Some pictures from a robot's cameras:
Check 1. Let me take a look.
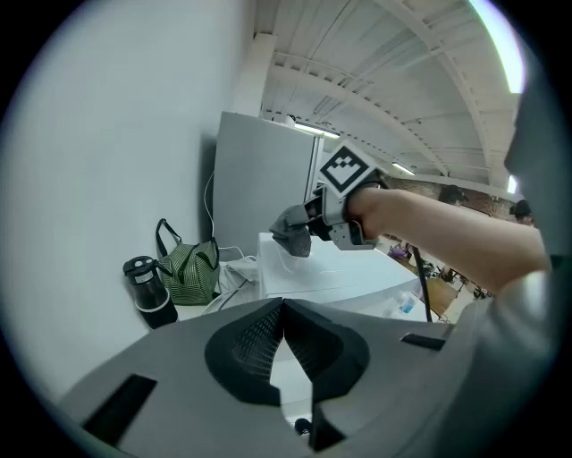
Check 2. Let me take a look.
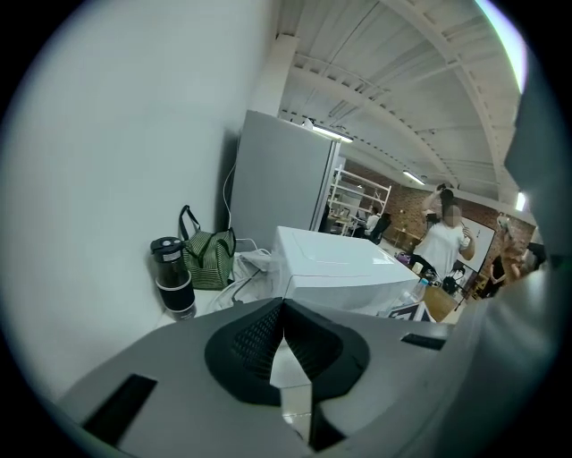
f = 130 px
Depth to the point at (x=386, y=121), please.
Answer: The camera is separated from the point at (x=386, y=121) by 167.4 centimetres.
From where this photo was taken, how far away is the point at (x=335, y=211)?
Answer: Judging by eye, the point at (x=335, y=211) is 345.5 centimetres from the camera.
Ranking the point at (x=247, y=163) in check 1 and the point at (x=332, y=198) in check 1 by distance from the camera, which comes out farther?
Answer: Checking the point at (x=247, y=163) in check 1 against the point at (x=332, y=198) in check 1, the farther from the camera turns out to be the point at (x=247, y=163) in check 1.
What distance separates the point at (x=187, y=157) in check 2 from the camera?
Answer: The estimated depth of the point at (x=187, y=157) in check 2 from the camera is 34.0 centimetres.
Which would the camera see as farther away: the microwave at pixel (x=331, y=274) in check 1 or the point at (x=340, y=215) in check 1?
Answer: Depth comparison of the microwave at pixel (x=331, y=274) in check 1 and the point at (x=340, y=215) in check 1: the farther is the microwave at pixel (x=331, y=274) in check 1.
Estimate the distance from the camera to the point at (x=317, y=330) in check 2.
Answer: From where the picture was taken, the point at (x=317, y=330) in check 2 is about 6.2 centimetres away.
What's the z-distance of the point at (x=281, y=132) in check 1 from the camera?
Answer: The camera is separated from the point at (x=281, y=132) in check 1 by 62.6 centimetres.
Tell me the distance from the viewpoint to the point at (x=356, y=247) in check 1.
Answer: The point at (x=356, y=247) in check 1 lies at roughly 20.4 centimetres from the camera.
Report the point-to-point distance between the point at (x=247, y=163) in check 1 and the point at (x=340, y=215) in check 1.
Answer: The point at (x=247, y=163) in check 1 and the point at (x=340, y=215) in check 1 sit about 58.8 centimetres from each other.
